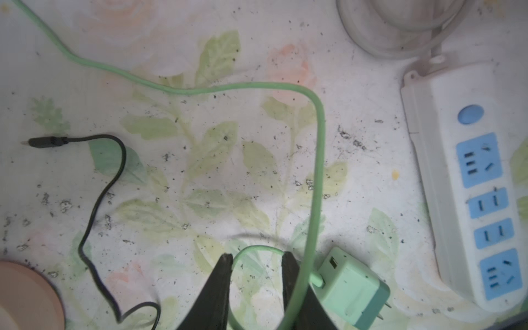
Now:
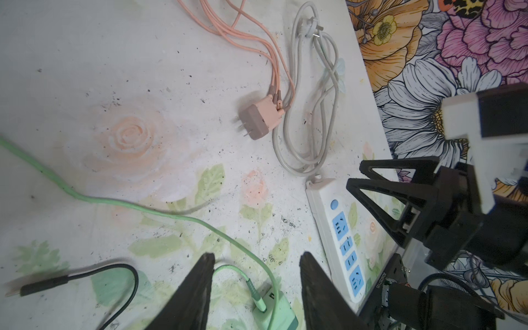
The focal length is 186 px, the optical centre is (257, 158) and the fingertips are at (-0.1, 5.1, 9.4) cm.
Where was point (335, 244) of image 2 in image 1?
[454, 192]
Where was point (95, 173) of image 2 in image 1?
[85, 33]
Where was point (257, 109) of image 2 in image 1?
out of view
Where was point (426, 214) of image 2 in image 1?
out of view
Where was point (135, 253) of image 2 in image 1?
[127, 129]
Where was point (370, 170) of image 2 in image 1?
out of view
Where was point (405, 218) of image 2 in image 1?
out of view
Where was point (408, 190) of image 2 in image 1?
out of view
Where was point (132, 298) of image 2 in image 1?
[121, 172]
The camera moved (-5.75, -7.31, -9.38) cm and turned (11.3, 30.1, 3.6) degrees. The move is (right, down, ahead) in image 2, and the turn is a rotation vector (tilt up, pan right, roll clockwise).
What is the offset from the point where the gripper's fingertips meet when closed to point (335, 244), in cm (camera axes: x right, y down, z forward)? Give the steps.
Match in image 1: (454, 192)
Lens distortion: small, but non-square pixels can throw off triangulation
Depth by eye ~ 29.0 cm
Right of the camera ~ 12.2 cm
Down from the camera ~ 12.5 cm
Offset = (right, down, depth) - fingertips = (12.2, 12.5, 29.0) - (-0.1, 5.1, 9.4) = (12.3, 7.4, 19.6) cm
Between the fingers? no
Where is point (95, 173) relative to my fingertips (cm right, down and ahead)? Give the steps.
Match in image 1: (85, 33)
Lens distortion: small
Corrected for the turn = (85, 33) rotated by (-11.3, -30.1, -3.6) degrees = (-255, -10)
Parallax in x = -255 - 95 = -350 px
Pixels from centre = -255 - 257 = -512 px
Depth = (focal length * move right - pixels from centre * move ahead) / parallax = (186 * (-5.75) - (-512) * (-9.38)) / (-350) = (-1069.5 - 4802.56) / (-350) = -5872.06 / (-350) = 16.8 cm
Right of the camera ~ -14.6 cm
Down from the camera ~ 1.2 cm
Offset = (right, down, depth) - fingertips = (-14.6, 1.2, 16.8) - (-0.1, 5.1, 9.4) = (-14.5, -3.9, 7.4) cm
Between the fingers? no
